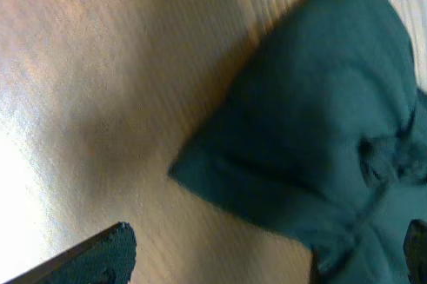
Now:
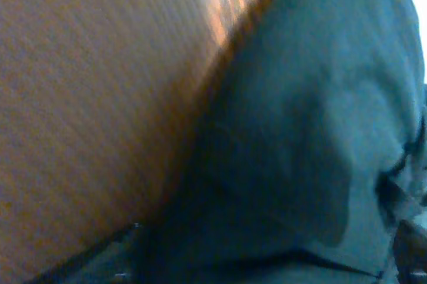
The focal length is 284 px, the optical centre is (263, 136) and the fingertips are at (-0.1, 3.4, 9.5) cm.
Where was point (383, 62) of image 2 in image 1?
[364, 59]
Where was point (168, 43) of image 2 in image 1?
[222, 38]
